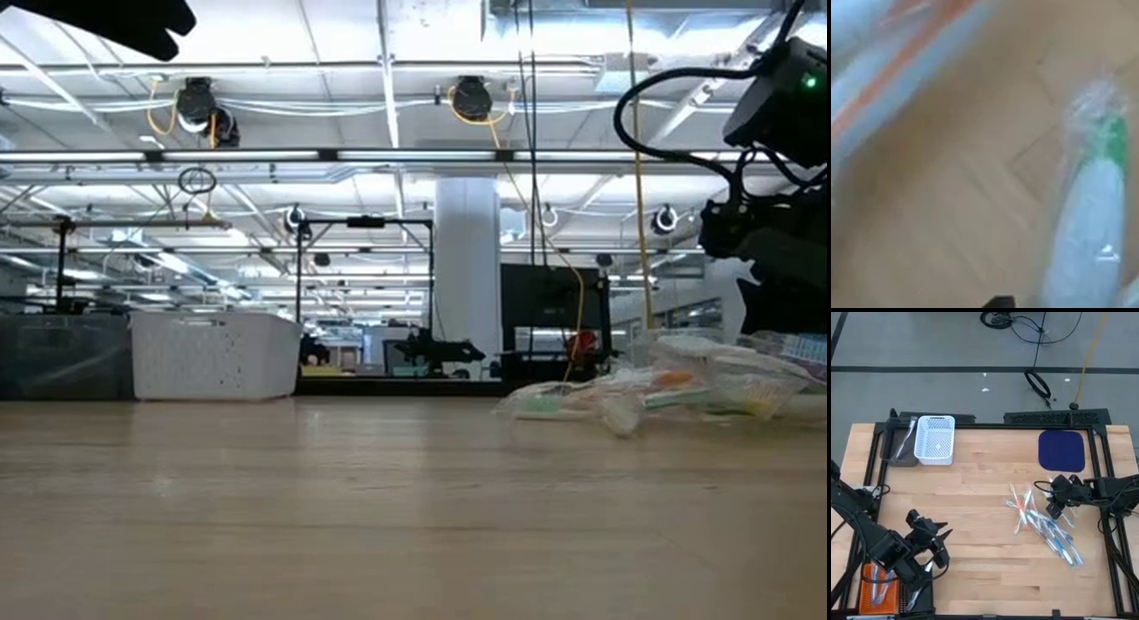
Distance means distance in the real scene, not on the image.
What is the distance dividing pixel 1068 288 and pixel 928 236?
1.54 inches

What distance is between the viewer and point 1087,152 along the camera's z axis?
12.5cm

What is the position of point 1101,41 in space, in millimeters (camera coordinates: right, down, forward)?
(28, -27, 142)

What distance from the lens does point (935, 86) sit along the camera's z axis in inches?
5.76

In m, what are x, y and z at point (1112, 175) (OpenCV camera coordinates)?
(0.025, 0.004, 0.114)

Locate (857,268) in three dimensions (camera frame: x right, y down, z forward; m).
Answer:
(-0.029, 0.026, 0.134)

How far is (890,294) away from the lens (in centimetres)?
13.0

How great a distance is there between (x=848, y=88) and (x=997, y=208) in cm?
4.1

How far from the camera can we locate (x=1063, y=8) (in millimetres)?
147

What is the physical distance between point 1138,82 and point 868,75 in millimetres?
61

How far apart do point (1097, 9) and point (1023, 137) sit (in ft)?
0.121

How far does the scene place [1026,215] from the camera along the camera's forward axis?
130 mm

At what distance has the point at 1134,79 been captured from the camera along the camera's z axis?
0.137 m

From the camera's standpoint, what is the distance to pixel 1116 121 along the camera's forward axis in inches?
5.21

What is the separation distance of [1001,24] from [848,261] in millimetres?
68

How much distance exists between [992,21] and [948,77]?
1.8 centimetres

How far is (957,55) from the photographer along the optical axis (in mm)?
148

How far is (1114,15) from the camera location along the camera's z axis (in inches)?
5.65
